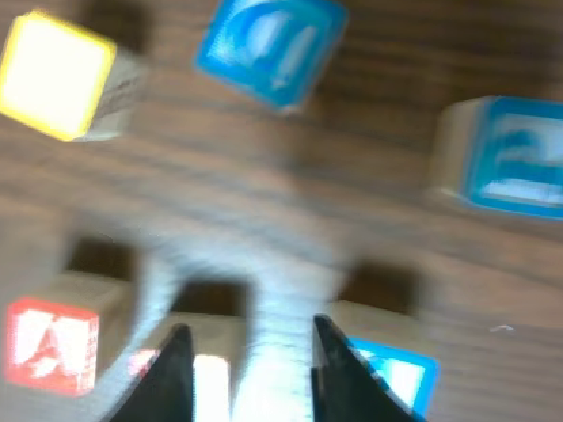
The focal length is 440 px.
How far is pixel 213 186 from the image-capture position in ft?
0.516

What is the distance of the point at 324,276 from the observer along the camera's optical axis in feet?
0.527

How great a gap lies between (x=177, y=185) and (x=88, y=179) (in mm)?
34

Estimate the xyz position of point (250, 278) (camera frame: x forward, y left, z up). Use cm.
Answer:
(16.3, 1.2, -2.5)

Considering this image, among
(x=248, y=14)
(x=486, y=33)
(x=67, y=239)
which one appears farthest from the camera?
(x=67, y=239)

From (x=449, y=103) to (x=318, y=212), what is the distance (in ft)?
0.184

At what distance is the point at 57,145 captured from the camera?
0.158 m

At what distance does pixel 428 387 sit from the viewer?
13.4cm

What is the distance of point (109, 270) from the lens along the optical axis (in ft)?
0.543

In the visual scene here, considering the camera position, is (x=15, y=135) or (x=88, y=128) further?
(x=15, y=135)

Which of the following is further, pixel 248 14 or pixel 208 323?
pixel 208 323

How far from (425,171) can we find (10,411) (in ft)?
0.635

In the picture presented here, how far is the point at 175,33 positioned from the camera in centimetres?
14.9

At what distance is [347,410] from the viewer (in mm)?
63

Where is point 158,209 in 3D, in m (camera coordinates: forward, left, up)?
(0.160, 0.046, 0.001)

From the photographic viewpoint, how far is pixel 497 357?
0.162 m

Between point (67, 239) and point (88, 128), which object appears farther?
point (67, 239)

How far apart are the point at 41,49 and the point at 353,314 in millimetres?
129

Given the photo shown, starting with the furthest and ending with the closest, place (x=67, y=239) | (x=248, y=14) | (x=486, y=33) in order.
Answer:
1. (x=67, y=239)
2. (x=486, y=33)
3. (x=248, y=14)

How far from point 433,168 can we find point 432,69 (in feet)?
0.106

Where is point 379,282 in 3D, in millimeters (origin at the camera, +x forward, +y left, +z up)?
(160, -34, -25)

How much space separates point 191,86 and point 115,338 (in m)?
0.096

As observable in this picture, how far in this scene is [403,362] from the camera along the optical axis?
13.2 centimetres
